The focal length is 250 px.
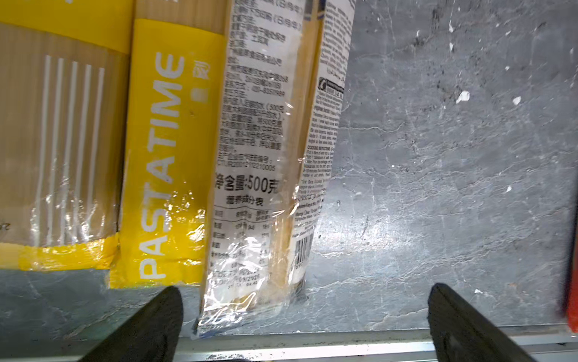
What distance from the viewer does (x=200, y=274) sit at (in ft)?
0.575

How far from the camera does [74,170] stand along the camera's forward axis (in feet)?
0.493

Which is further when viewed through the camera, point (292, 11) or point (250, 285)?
point (250, 285)

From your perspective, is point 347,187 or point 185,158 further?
point 347,187

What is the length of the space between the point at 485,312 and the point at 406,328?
80 millimetres

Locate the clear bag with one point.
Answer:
(258, 140)

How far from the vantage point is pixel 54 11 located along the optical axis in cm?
13.2

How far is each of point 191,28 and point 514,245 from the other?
1.007ft

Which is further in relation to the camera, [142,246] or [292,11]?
[142,246]

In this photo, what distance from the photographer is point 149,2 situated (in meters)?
0.139

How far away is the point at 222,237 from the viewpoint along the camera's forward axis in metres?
0.146

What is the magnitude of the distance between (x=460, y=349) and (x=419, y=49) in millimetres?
182

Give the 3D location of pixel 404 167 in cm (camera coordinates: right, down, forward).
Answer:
(9.4, -1.1, 19.8)

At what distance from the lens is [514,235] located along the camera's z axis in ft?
0.726

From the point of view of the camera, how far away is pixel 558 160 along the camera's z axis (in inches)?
8.37

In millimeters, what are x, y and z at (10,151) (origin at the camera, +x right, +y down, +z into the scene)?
(-146, -15, 144)

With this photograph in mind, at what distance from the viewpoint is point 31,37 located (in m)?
0.134

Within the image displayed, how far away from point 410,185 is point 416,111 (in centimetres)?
5.6
